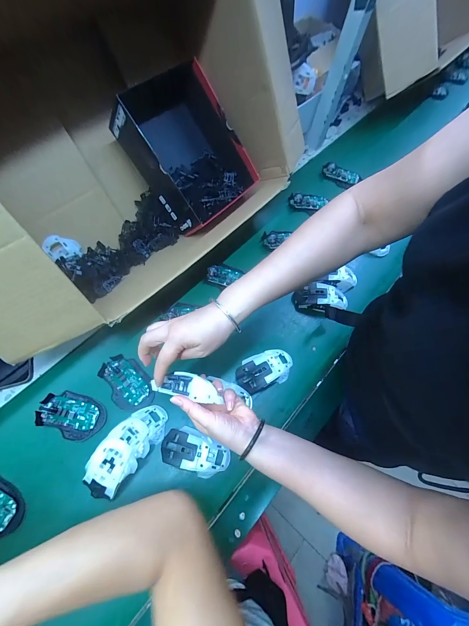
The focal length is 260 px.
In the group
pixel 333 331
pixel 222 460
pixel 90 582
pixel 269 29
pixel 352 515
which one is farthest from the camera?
pixel 269 29

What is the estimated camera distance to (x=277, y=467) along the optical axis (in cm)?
31.1

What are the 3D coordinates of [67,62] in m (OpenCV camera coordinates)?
(-0.297, -0.438, 0.486)

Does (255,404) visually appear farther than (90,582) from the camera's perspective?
Yes

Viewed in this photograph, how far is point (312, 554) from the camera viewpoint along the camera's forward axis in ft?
3.148

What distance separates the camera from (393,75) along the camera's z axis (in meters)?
0.798

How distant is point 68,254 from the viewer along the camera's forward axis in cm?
50.3

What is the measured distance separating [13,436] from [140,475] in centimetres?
23.4

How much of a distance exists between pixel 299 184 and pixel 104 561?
0.830m

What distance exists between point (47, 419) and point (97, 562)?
11.09 inches

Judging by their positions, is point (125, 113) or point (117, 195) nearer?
point (125, 113)

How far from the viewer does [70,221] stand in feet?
1.687

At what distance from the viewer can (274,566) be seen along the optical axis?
0.585 m

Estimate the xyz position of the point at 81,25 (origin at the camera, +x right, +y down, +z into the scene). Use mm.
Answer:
(-237, -437, 426)

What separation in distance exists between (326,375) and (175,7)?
752 mm

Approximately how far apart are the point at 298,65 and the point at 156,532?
38.59 inches

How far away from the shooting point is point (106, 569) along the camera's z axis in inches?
8.98

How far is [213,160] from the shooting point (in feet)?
2.021

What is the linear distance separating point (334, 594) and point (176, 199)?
1353mm

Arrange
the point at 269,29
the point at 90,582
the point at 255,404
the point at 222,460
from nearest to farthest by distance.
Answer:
the point at 90,582 < the point at 222,460 < the point at 255,404 < the point at 269,29

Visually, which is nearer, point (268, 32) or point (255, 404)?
point (255, 404)

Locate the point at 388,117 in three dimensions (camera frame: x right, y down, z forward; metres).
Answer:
(0.535, -0.672, 0.993)

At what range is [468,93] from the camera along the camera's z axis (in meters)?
1.084
